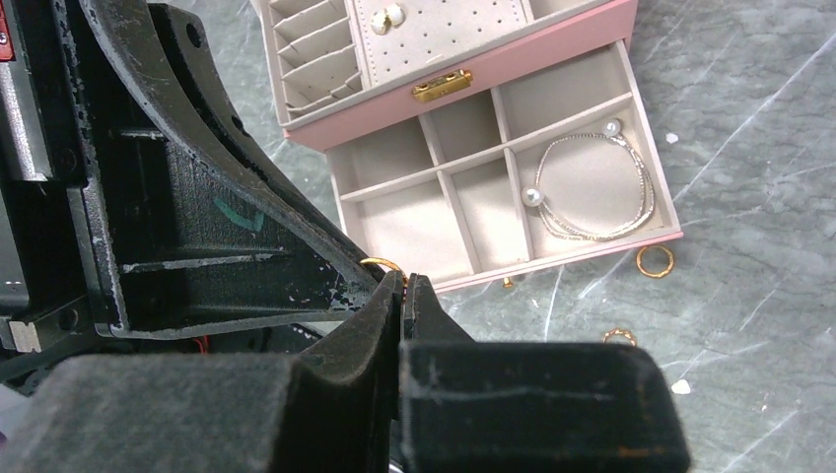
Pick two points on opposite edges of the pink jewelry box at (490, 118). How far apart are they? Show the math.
Physical span ≈ 22.0 cm
Edges: (324, 151), (637, 89)
Span in pixels = √((637 - 324)² + (151 - 89)²) = 319 px
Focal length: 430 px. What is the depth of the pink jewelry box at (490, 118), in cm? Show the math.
Depth = focal length · physical span / span in pixels = 430 · 22.0 / 319 = 29.7 cm
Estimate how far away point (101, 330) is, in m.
0.13
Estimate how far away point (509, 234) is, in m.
0.30
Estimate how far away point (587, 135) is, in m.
0.29
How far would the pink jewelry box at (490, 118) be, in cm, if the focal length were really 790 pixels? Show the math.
Depth = focal length · physical span / span in pixels = 790 · 22.0 / 319 = 54.5 cm
